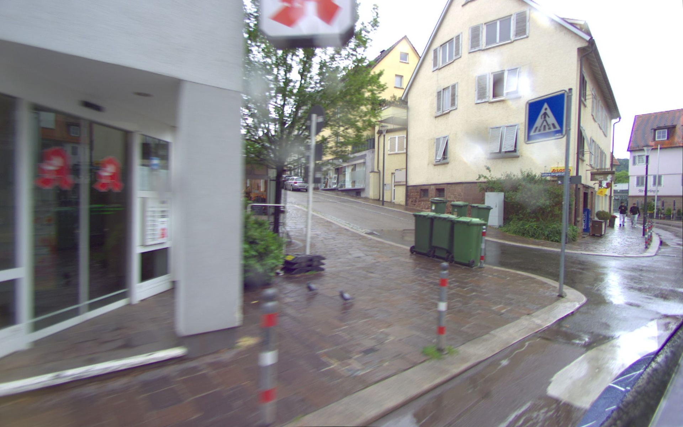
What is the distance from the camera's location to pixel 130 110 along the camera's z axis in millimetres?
4295

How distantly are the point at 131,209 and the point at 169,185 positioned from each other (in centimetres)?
1479

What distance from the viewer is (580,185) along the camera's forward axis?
15988 millimetres

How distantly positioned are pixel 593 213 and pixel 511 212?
674cm

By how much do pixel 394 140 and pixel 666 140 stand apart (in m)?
37.4

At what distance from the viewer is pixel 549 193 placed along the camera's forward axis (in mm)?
13652

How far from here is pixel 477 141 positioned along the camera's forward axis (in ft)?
58.6

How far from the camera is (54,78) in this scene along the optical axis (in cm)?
326

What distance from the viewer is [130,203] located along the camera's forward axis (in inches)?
173

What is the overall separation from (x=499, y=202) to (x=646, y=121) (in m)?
46.7

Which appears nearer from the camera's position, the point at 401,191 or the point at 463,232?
the point at 463,232

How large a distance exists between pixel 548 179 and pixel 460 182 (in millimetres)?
4480

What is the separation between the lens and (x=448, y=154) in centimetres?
1957

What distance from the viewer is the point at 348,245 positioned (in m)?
9.55

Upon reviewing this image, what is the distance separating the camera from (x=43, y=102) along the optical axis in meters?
3.20

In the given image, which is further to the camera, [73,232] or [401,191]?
[401,191]

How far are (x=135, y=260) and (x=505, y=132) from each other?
55.6 feet

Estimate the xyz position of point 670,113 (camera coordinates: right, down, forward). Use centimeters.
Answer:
(4182, -1161, 4436)

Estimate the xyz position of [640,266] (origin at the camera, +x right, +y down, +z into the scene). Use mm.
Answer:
(7699, 1398, 8941)

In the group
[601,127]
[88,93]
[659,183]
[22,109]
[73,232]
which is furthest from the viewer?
[659,183]

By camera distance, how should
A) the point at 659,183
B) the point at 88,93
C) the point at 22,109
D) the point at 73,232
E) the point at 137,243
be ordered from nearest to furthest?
the point at 22,109
the point at 88,93
the point at 137,243
the point at 73,232
the point at 659,183

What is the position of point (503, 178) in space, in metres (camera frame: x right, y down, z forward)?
(7.22, -1.27, 15.32)
